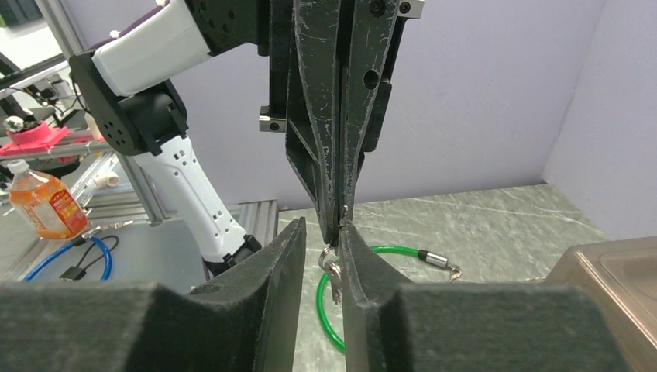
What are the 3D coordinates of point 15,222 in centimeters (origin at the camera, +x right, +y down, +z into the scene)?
(-83.3, 10.0, 86.7)

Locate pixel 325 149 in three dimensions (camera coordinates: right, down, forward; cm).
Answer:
(-0.5, -1.7, 16.4)

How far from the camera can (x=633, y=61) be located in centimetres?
61.9

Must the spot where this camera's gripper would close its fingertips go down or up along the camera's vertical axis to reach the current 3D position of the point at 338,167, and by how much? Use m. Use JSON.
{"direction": "up", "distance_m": 0.027}

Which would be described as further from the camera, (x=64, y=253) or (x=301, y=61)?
(x=64, y=253)

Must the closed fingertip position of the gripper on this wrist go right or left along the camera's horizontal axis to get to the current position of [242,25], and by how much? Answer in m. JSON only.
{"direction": "left", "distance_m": 0.064}

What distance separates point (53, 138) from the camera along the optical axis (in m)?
1.170

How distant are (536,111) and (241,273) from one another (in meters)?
0.881

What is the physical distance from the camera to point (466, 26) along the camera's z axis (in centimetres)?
66.2

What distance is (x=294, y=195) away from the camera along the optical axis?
862 mm

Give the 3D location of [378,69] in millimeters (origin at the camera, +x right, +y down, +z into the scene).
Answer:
(22, -57, 166)

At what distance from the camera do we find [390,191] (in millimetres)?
884

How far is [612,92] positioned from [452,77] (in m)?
0.311

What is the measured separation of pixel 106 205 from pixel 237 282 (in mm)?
1013

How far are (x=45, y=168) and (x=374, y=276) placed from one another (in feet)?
4.940

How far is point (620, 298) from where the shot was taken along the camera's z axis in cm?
35.9

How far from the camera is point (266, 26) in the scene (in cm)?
25.0

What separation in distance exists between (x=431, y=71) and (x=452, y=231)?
35.0cm

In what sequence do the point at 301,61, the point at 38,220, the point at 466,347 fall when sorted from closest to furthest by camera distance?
the point at 466,347 → the point at 301,61 → the point at 38,220

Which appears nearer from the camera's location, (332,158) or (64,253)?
(332,158)

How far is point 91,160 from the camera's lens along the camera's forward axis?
3.737 ft

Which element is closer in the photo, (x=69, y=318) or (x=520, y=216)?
(x=69, y=318)

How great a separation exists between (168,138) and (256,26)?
254 millimetres

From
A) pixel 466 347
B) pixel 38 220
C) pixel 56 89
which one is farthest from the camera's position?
pixel 56 89

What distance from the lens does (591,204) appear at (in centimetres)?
74.5

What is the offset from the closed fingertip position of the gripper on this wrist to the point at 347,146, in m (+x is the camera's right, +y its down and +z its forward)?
(0.012, -0.037, 0.015)

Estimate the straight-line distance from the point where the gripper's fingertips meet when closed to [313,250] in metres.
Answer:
0.593
